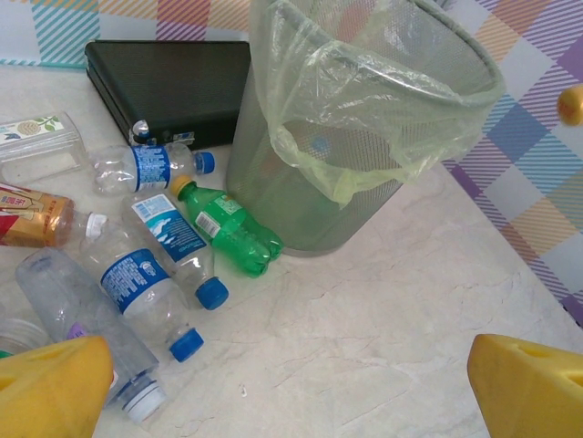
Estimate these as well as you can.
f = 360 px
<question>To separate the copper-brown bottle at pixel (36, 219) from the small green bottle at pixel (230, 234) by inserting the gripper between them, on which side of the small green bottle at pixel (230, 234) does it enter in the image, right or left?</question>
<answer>left</answer>
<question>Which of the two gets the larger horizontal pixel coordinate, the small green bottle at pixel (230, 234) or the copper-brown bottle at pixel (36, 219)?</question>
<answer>the small green bottle</answer>
